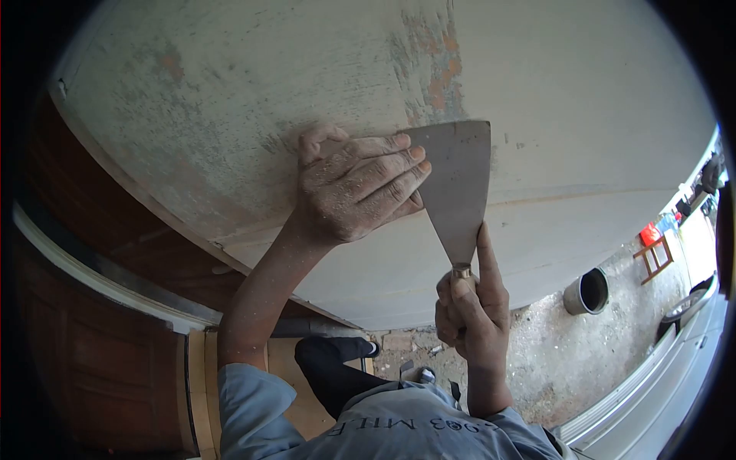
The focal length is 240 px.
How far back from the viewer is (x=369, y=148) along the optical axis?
0.147 metres

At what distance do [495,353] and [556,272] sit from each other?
1.434 m

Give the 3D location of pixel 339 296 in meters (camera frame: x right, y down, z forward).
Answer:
(-0.091, 0.148, 0.599)

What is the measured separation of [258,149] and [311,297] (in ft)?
1.577

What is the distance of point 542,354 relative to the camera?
1.118 metres

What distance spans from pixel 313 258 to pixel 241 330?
0.466 ft

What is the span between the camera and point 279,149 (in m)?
0.166

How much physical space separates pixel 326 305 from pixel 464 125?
598 mm

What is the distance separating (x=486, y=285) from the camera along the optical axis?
0.192 m

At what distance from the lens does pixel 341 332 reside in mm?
1258

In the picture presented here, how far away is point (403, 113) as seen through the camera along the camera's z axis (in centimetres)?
14.9

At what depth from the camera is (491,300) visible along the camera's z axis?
0.621ft

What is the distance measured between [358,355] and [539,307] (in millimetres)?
1256

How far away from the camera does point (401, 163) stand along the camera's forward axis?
0.499 ft

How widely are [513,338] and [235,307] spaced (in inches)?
60.87

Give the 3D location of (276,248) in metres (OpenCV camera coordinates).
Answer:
(-0.097, 0.009, 0.220)

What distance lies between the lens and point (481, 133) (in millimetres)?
154

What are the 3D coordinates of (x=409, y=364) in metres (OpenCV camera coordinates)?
(0.106, 0.374, 0.633)
